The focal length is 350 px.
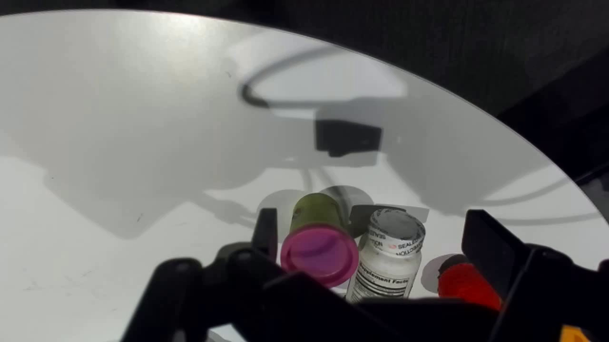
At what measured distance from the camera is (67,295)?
314 millimetres

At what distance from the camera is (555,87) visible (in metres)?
1.02

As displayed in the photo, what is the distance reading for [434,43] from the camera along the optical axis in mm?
976

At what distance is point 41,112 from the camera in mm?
239

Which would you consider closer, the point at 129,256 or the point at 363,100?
the point at 363,100

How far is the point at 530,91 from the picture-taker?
1.03 metres

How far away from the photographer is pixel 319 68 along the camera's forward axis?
223 mm

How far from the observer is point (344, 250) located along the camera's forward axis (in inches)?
8.98

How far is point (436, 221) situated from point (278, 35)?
182mm

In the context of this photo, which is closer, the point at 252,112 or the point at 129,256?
the point at 252,112

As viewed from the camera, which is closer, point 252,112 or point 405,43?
point 252,112

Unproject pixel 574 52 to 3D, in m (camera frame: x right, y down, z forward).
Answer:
(0.751, -0.339, 0.980)

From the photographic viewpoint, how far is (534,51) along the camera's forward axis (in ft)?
3.22

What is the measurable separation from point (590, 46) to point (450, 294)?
1.07 m

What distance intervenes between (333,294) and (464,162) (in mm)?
198

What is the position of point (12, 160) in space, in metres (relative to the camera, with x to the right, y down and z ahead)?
(-0.215, -0.009, 0.255)

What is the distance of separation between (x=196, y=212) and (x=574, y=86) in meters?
1.18

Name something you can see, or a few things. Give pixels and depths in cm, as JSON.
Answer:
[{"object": "pink-lidded tub", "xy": [320, 256], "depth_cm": 23.0}, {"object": "white bottle", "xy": [387, 276], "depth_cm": 24.5}]
